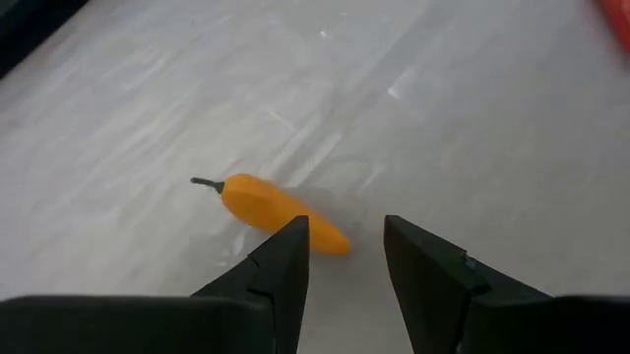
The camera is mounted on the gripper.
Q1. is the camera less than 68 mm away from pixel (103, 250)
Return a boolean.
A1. false

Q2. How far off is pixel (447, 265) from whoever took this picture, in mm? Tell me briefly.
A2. 70 mm, roughly.

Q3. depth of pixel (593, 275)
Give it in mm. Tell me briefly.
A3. 143 mm.

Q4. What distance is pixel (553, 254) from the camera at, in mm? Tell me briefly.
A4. Maybe 143 mm.

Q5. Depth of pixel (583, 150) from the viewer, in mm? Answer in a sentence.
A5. I'd say 149 mm.

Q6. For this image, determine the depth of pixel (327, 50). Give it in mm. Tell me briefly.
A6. Estimated at 147 mm.

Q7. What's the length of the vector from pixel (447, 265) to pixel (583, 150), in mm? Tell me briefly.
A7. Around 129 mm.

